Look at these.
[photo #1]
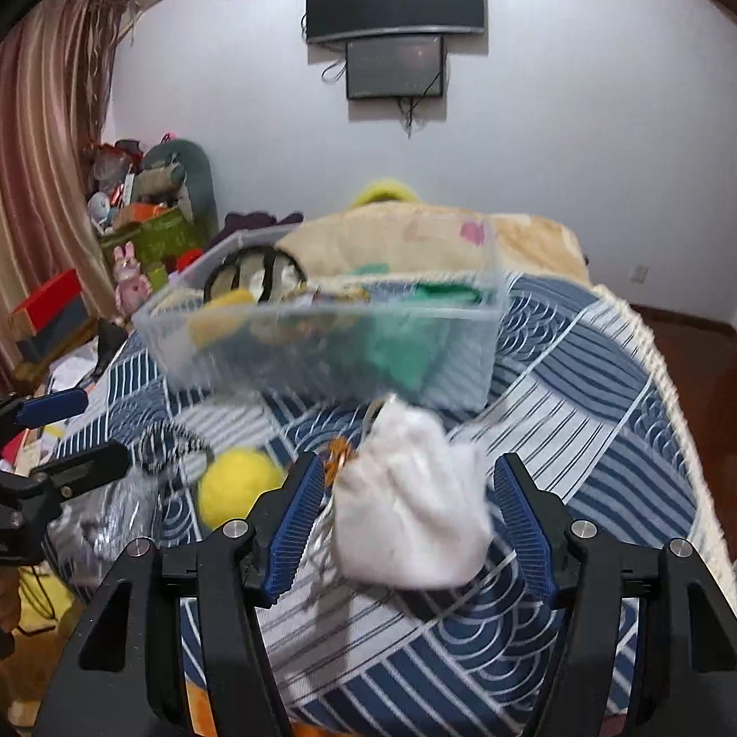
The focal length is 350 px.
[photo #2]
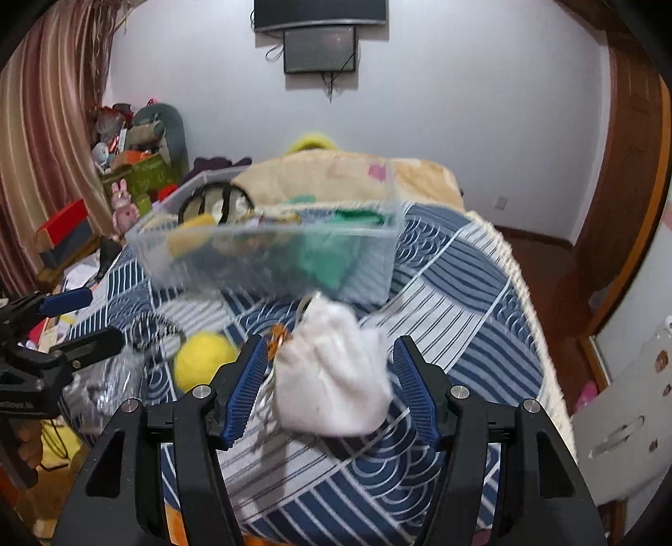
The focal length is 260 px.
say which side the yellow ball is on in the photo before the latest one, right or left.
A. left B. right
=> A
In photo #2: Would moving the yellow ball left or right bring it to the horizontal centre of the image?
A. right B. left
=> A
